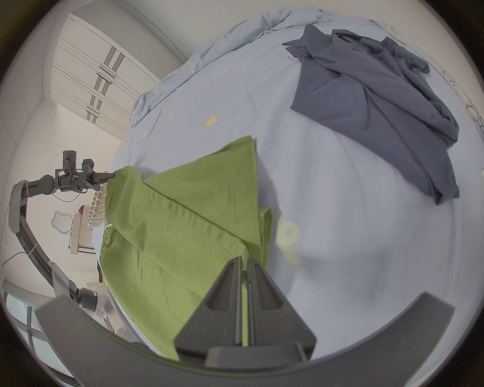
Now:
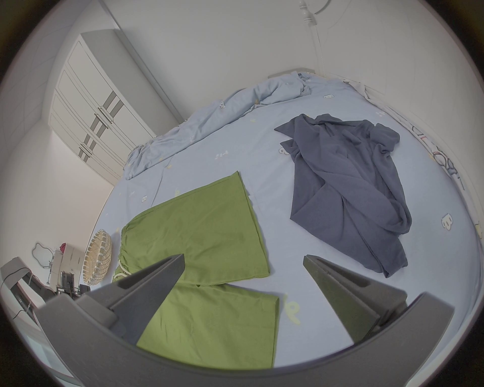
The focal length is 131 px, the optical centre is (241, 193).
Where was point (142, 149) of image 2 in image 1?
[146, 95]
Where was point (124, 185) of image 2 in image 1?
[131, 133]
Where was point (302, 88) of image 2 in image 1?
[319, 16]
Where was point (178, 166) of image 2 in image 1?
[176, 96]
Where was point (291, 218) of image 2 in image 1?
[293, 107]
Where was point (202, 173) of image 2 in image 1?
[198, 93]
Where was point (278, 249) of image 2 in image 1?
[270, 142]
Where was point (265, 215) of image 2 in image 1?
[259, 109]
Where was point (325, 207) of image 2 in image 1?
[341, 94]
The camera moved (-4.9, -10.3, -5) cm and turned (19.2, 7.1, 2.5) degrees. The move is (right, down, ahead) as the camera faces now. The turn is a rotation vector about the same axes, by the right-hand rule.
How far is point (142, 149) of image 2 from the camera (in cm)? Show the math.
Same point in image 1: (146, 95)
Lens distortion: too large to triangulate
Depth ≈ 90.4 cm
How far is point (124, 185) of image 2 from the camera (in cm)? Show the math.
Same point in image 1: (131, 133)
Lens distortion: too large to triangulate
Depth ≈ 78.6 cm
